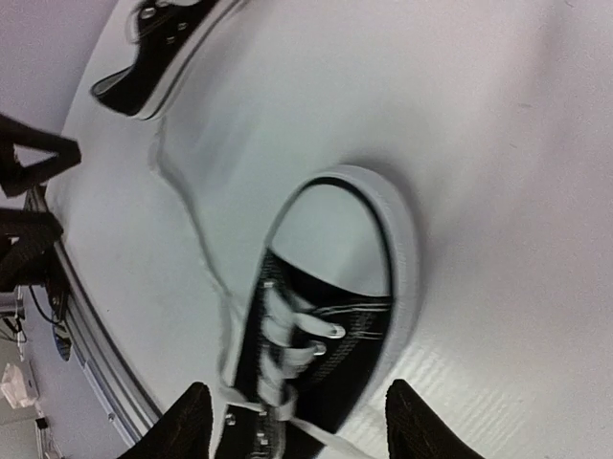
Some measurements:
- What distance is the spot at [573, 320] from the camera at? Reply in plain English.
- Its depth is about 0.123 m.
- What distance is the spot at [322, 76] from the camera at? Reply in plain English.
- Its depth is about 0.205 m.
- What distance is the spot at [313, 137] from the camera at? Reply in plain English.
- Its depth is about 0.206 m.
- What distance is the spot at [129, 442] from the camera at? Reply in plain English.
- Its depth is about 0.297 m.
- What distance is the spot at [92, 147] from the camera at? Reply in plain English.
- Its depth is about 0.389 m.
